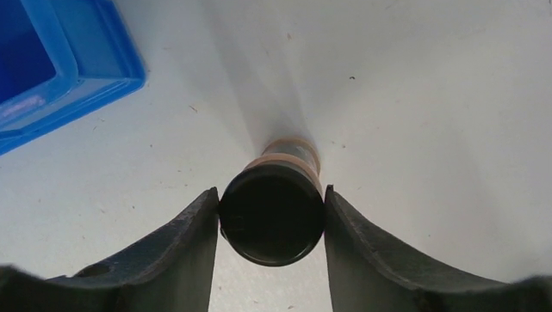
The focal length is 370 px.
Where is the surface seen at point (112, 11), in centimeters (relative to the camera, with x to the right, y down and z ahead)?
(-10.0, -8.9, 22.7)

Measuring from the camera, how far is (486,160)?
231 millimetres

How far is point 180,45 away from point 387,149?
0.146 meters

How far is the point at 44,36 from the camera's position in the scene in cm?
15.4

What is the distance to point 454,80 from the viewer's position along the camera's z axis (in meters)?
0.224

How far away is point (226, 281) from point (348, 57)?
17.3 cm

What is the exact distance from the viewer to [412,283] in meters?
0.062

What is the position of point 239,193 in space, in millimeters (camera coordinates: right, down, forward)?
(-13, 14, 136)

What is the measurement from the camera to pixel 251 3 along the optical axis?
22.6 centimetres

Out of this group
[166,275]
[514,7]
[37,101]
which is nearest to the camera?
[166,275]

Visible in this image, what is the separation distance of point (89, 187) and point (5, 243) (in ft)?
0.276

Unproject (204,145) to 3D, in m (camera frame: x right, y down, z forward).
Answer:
(-0.047, -0.007, 0.245)

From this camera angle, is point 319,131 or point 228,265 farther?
point 228,265

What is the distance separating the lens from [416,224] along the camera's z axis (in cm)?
24.3

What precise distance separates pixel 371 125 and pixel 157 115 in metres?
0.138

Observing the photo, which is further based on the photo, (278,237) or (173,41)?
(173,41)

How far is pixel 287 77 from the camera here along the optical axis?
232 mm

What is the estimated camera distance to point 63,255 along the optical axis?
0.883ft

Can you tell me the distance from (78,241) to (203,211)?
195 mm

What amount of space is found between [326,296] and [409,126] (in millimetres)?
129

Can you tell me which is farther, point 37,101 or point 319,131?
point 319,131

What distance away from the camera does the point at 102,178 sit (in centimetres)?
25.5

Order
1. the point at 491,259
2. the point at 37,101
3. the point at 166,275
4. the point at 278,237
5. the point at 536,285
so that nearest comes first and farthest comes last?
the point at 536,285, the point at 166,275, the point at 278,237, the point at 37,101, the point at 491,259
